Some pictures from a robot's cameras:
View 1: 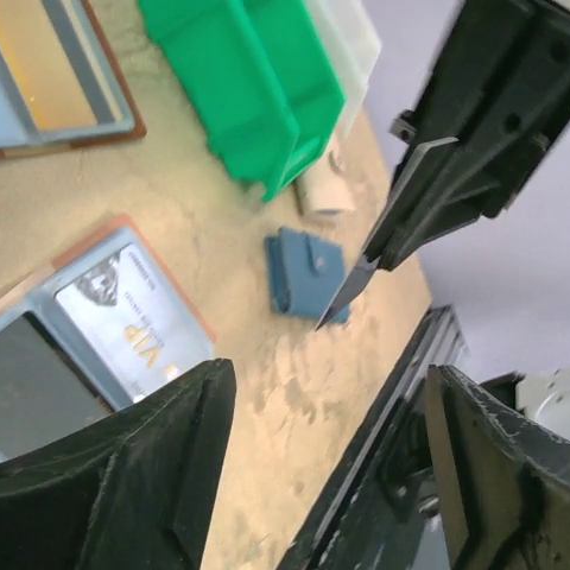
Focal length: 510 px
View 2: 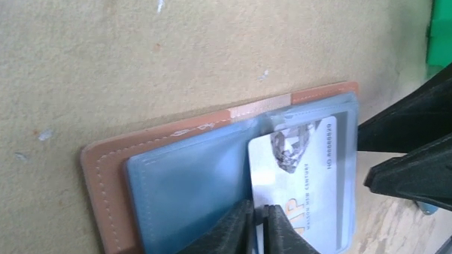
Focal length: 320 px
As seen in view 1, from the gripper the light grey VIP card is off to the left.
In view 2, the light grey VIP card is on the right.
